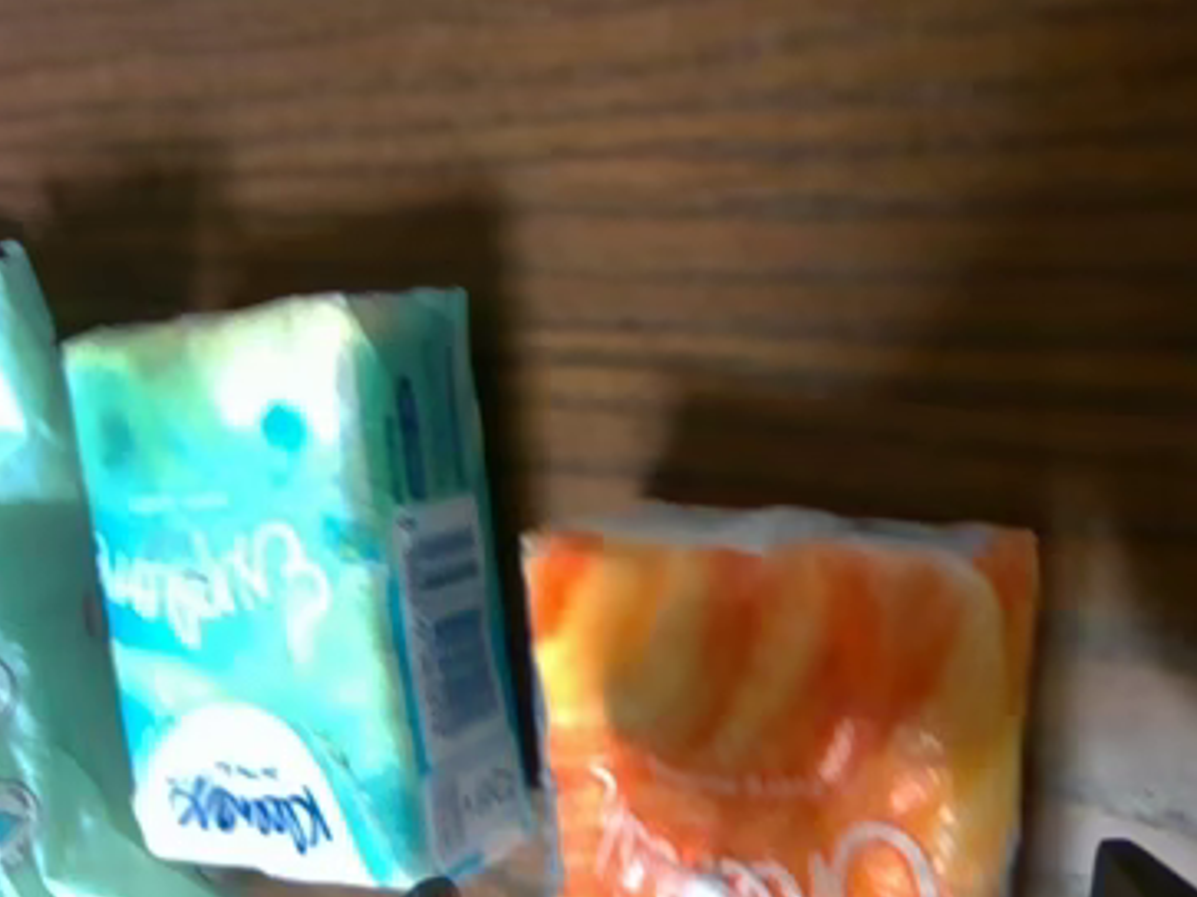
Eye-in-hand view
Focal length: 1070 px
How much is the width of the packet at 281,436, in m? 0.050
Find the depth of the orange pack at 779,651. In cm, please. 10.1
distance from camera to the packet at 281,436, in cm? 12.4
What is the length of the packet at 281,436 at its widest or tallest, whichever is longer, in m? 0.071
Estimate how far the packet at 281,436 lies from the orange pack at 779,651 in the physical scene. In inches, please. 2.6
